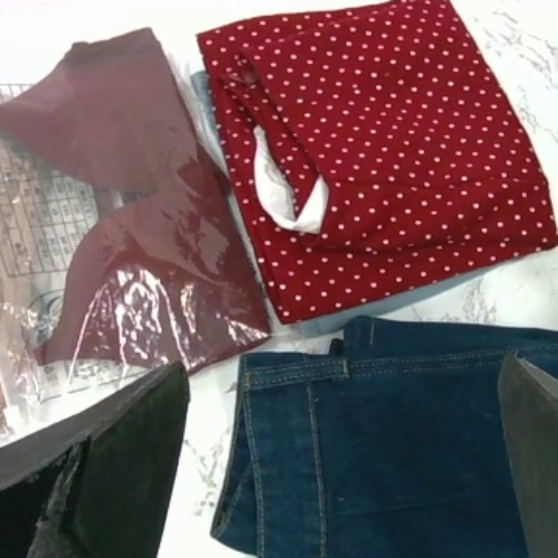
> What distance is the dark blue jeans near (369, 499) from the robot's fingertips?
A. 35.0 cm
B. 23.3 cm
B
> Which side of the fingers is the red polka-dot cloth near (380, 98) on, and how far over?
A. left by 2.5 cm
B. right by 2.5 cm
B
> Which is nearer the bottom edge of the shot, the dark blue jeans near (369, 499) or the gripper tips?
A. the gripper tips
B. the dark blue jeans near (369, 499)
B
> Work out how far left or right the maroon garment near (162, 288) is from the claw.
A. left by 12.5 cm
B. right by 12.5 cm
A
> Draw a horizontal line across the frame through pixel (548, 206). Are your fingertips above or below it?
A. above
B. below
B
